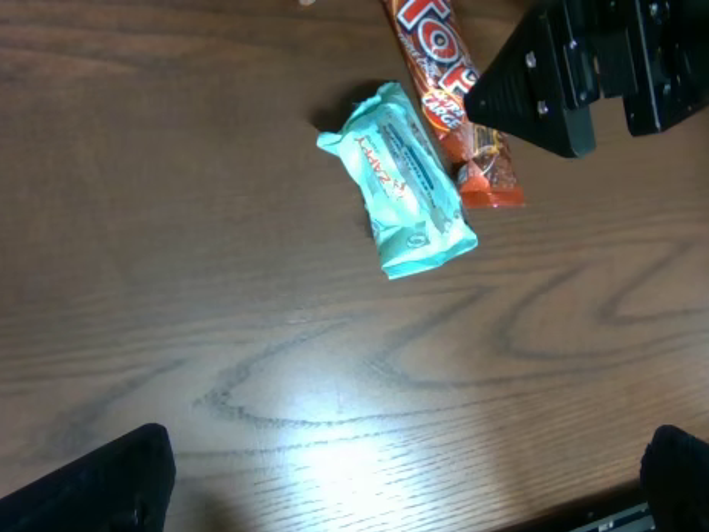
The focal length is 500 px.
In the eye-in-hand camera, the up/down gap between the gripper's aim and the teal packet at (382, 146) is 0.4 inches up.
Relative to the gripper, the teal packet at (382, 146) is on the left.
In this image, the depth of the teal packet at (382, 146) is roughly 11.9 inches.
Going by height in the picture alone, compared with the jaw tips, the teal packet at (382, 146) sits higher.
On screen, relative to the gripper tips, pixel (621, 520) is lower.
